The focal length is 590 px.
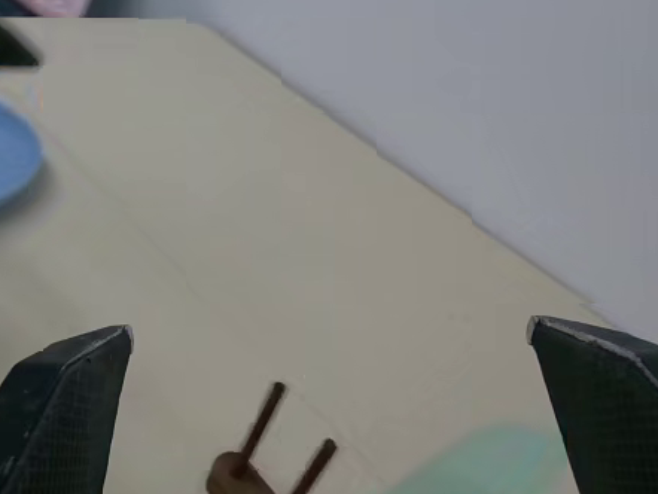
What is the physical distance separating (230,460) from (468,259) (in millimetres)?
384

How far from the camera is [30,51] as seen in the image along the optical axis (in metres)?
0.25

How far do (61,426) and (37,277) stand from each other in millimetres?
366

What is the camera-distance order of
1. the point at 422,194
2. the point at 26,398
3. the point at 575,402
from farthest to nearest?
the point at 422,194 → the point at 575,402 → the point at 26,398

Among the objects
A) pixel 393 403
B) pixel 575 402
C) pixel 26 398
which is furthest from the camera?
pixel 393 403

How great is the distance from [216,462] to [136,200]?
0.27 metres

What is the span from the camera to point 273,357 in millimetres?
415

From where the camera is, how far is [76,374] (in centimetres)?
7.5

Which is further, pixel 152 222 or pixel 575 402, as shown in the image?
pixel 152 222

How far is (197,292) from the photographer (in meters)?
0.44

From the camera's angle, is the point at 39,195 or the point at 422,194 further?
the point at 422,194

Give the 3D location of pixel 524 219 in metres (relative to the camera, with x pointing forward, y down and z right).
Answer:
(0.664, -0.029, 0.212)

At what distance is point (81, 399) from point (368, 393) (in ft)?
1.18

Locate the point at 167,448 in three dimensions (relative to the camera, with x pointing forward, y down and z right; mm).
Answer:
(330, 118, -94)

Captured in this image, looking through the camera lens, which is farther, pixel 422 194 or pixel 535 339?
pixel 422 194

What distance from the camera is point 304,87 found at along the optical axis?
2.587 feet

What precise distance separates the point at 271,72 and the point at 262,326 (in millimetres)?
482

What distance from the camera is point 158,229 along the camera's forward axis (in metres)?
0.48

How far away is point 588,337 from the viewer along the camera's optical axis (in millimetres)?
90

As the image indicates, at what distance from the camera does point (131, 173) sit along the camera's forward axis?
528 millimetres

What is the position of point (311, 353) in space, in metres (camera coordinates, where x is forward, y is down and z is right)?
(0.433, 0.079, -0.013)

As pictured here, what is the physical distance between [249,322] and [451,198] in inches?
14.13

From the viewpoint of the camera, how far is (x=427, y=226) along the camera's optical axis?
657 mm
